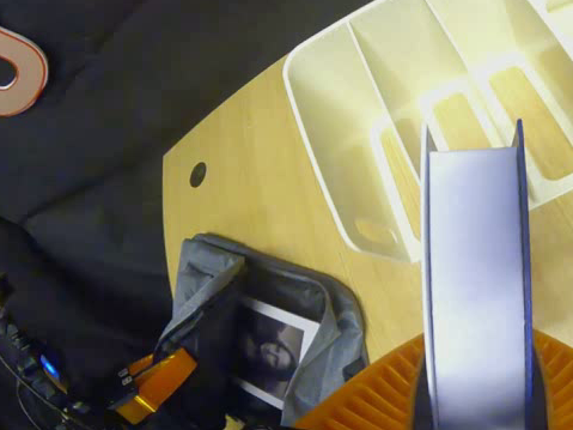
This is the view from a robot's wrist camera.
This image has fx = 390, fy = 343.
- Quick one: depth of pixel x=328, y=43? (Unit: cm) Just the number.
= 35.0
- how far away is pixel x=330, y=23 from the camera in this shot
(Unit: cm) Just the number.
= 61.3
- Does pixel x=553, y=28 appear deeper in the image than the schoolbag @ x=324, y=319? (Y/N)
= N
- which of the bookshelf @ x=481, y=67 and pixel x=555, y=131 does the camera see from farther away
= bookshelf @ x=481, y=67
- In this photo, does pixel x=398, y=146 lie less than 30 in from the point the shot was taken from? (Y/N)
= Y
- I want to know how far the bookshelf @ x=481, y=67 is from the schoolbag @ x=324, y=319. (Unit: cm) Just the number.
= 38.8
